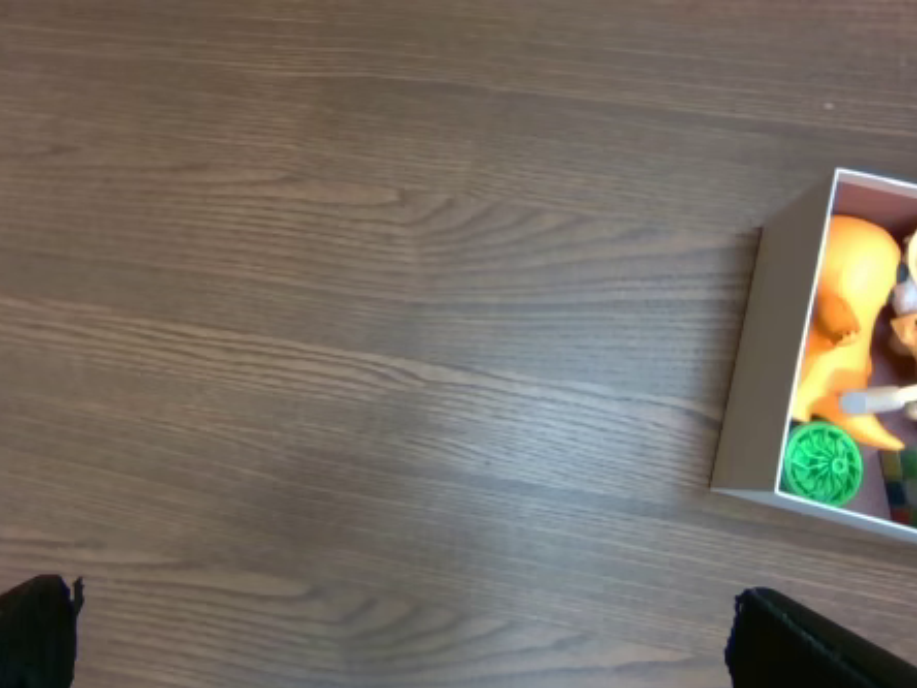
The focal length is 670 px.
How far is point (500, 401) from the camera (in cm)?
46.3
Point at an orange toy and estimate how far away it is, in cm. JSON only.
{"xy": [862, 255], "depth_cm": 40.0}
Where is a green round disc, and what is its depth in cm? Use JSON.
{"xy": [825, 461], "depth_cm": 39.5}
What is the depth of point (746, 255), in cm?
46.9
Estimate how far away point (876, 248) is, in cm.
40.0
